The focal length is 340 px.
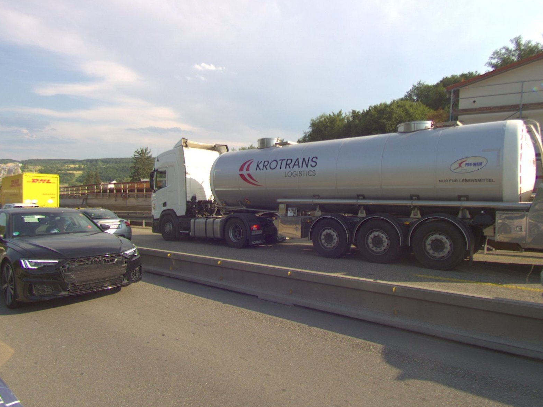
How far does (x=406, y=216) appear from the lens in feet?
31.5

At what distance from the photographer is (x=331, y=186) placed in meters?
9.28

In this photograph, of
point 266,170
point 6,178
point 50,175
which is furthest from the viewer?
point 6,178

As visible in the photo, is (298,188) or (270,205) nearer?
(298,188)

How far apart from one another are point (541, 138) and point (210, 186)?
30.1 ft

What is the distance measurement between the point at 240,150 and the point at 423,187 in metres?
6.31

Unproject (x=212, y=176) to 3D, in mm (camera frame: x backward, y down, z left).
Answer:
(-12086, -916, 2100)

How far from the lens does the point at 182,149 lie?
12.9m

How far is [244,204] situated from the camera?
38.3 ft

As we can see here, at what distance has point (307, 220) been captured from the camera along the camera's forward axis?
9.96m

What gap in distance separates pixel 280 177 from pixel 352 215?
2.48 meters

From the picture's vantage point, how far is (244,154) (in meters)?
11.5

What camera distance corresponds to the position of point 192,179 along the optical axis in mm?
13416

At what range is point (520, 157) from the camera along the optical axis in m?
6.74

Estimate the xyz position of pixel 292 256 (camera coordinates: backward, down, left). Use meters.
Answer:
(-9.46, 1.40, -0.55)

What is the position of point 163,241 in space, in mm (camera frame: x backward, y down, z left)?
(-13512, 1490, 4286)

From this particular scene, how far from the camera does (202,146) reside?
570 inches

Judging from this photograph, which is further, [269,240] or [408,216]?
[269,240]

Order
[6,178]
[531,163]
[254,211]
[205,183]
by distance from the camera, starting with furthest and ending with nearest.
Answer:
[6,178], [205,183], [254,211], [531,163]

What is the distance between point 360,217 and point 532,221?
4468 millimetres

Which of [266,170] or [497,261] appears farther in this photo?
[266,170]

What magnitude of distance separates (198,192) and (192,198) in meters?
0.36

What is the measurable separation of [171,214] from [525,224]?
11.0 meters
